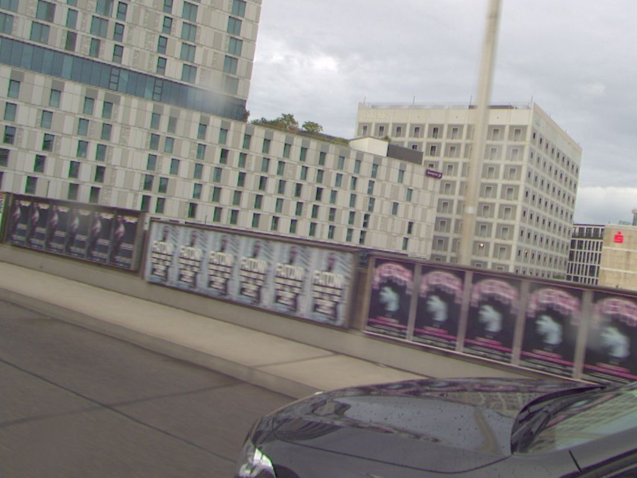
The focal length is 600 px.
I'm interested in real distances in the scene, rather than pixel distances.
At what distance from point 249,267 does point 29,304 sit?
290 cm

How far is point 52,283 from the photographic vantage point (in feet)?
32.8

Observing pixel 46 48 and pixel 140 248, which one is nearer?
pixel 140 248

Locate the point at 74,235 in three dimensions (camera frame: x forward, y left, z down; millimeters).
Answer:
(10543, 3989, -62)

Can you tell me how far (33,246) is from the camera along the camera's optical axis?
11.3 m

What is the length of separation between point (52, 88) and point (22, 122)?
5.61m

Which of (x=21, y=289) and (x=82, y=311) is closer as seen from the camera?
(x=82, y=311)

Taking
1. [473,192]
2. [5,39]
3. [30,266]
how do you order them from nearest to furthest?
[473,192] < [30,266] < [5,39]

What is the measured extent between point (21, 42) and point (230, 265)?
87.2 meters

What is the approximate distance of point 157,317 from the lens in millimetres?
8044

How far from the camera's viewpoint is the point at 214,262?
8.49 meters

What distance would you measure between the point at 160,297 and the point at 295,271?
2585 mm

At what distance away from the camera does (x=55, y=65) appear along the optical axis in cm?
8503

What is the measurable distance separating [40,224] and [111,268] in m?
2.12

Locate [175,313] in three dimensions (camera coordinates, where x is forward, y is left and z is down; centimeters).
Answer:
(851, 192, 98)

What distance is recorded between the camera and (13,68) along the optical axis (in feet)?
273

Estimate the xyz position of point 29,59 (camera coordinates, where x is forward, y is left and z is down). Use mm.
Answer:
(83830, 37111, -22622)

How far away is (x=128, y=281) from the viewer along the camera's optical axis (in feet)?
31.8

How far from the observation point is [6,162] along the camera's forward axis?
275 ft

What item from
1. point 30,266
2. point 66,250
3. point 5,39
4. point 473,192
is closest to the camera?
point 473,192

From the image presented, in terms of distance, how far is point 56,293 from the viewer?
29.7 feet

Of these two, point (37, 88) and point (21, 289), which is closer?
point (21, 289)

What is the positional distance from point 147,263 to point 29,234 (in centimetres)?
331
